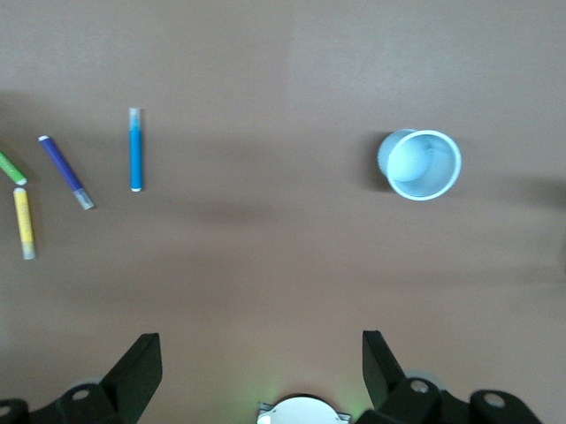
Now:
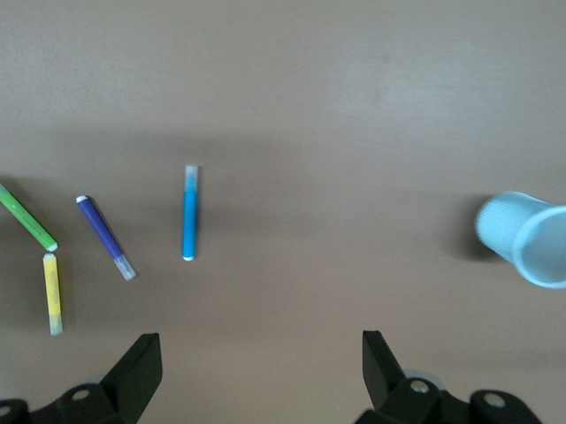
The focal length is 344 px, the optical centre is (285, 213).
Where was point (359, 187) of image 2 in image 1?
[276, 126]
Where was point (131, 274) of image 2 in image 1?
[89, 205]
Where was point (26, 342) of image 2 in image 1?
[4, 267]
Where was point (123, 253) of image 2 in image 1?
[81, 186]
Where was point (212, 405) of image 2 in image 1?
[165, 322]
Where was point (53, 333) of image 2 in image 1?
[26, 258]
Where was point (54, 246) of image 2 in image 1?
[23, 180]
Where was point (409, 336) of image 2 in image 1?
[328, 259]
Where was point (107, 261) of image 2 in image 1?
[68, 193]
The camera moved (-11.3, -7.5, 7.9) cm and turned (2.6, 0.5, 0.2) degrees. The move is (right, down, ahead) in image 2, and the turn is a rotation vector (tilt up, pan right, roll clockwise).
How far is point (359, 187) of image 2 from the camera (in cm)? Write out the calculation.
Match in image 1: (276, 126)
Lens distortion: small
Without the rotation = (276, 126) rotated by (-2.6, -0.5, -0.2) degrees = (273, 142)
Disparity in x = 273 - 359 = -86 px
Pixels from centre = 273 - 285 = -12 px
Depth = (focal length * move right - pixels from centre * move ahead) / disparity = (344 * (-11.3) - (-12) * 7.9) / (-86) = (-3887.2 - (-94.8)) / (-86) = -3792.4 / (-86) = 44.1 cm
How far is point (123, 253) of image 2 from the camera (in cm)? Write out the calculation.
Match in image 1: (81, 186)
Lens distortion: small
Without the rotation = (81, 186) rotated by (-2.6, -0.5, -0.2) degrees = (77, 202)
Disparity in y = 202 - 253 = -51 px
Pixels from centre = 202 - 213 = -11 px
Depth = (focal length * move down - pixels from centre * move ahead) / disparity = (344 * (-7.5) - (-11) * 7.9) / (-51) = (-2580 - (-86.9)) / (-51) = -2493.1 / (-51) = 48.9 cm
